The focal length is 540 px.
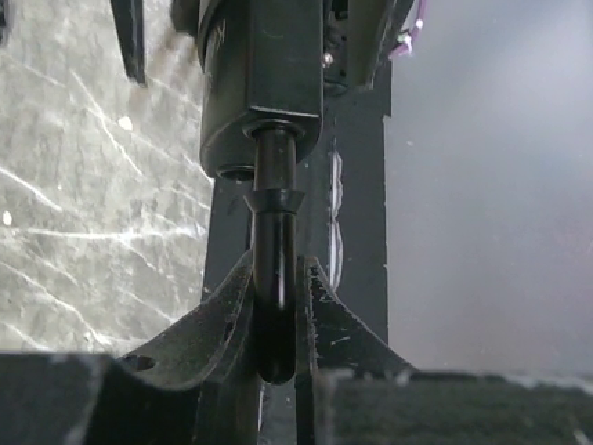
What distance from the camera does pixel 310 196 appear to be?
0.451 m

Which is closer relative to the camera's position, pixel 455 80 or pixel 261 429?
pixel 261 429

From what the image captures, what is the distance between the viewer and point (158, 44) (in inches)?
17.04

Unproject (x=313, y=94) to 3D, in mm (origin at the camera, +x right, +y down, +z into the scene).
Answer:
(3, -25, 107)

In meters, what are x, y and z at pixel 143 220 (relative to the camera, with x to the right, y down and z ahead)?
(-0.110, -0.002, 0.389)

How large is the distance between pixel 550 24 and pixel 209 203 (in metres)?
0.540

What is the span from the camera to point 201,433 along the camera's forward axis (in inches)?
2.45

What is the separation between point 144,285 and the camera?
377 mm

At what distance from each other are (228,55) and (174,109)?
1.073 feet

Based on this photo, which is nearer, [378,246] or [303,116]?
[303,116]

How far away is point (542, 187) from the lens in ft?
1.913

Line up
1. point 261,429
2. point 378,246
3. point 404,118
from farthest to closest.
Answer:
1. point 404,118
2. point 378,246
3. point 261,429

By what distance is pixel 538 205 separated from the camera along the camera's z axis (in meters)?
0.573

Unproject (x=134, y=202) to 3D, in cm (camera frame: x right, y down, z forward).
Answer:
(-11.6, -1.5, 39.0)

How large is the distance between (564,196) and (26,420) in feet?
2.119

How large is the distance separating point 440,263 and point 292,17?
0.412 meters

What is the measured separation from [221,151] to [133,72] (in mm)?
42

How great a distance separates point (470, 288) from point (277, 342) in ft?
1.390

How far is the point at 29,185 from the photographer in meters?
0.363

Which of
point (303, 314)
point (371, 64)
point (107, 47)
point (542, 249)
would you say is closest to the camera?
point (303, 314)

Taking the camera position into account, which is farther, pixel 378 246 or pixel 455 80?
pixel 455 80

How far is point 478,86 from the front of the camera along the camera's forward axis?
0.584m

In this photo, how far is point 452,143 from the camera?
1.776ft
